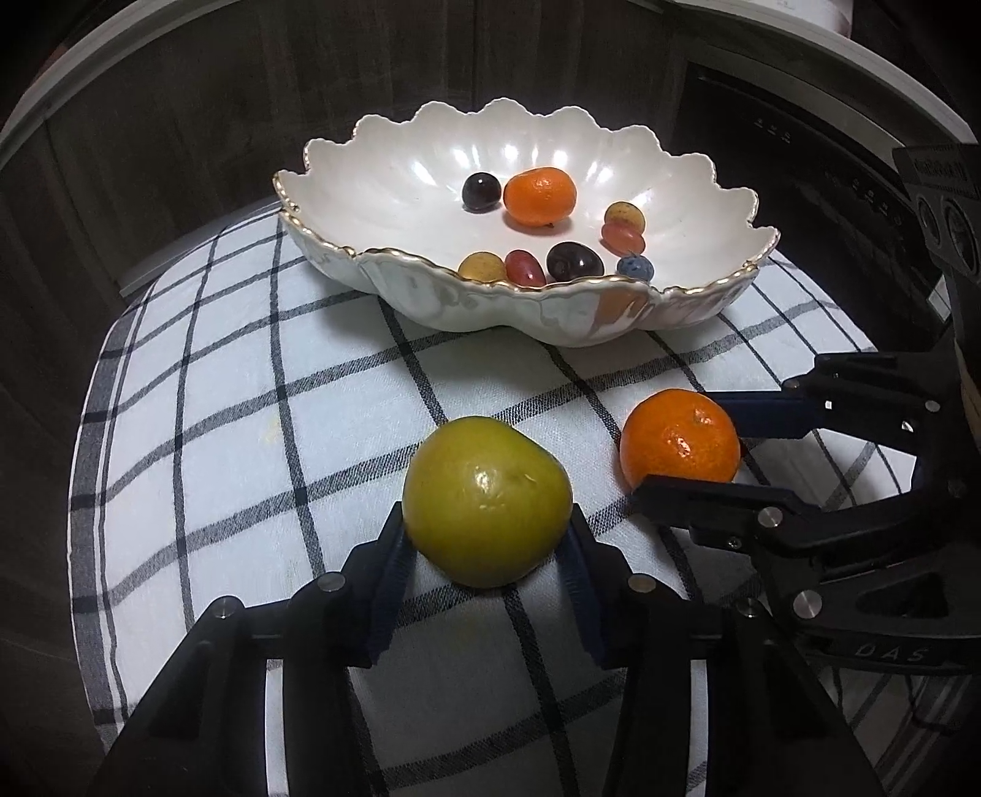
gripper opening for the green fruit (inches) ... 2
the mandarin near x=675, y=433 depth value (inches) ... 4
the white scalloped bowl camera range (inches) ... 8
